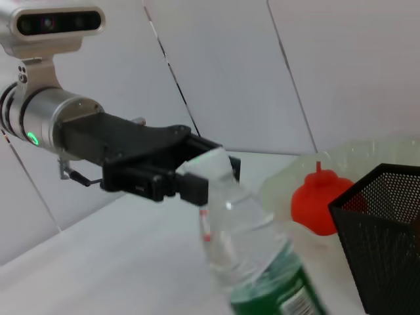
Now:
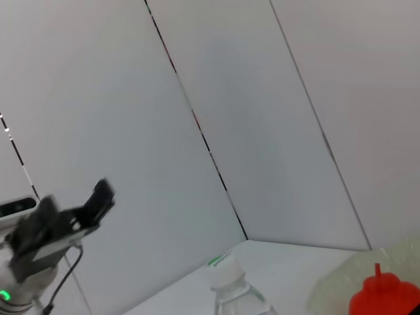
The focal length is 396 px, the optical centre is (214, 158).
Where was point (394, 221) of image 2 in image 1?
[339, 127]
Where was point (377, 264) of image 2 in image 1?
[318, 162]
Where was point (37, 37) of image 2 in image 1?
out of view
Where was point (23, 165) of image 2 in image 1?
out of view
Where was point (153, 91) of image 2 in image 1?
out of view
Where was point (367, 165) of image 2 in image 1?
[319, 73]
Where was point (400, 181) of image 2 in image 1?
[348, 88]
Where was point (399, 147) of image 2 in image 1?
[351, 55]
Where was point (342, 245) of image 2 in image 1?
[292, 151]
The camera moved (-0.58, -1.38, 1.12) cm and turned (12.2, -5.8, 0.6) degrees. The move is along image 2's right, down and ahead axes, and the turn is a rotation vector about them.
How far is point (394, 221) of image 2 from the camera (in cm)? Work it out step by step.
Match in image 1: (339, 127)
Lens distortion: small
With the camera's turn undone = (339, 127) rotated by (-12.2, 5.8, -0.6) degrees = (386, 211)
Disparity in y = 211 − 221 = -10 px
Pixels from centre = 211 − 158 = 53 px
Depth = (focal length × move down − pixels from centre × move ahead) ÷ disparity = (396 × (-1.38) − 53 × 1.12) ÷ (-10) = (-546.48 − 59.36) ÷ (-10) = -605.84 ÷ (-10) = 60.6 cm
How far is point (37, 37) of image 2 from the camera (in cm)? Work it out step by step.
Match in image 1: out of view, so can't triangulate
Estimated depth ≈ 86.7 cm
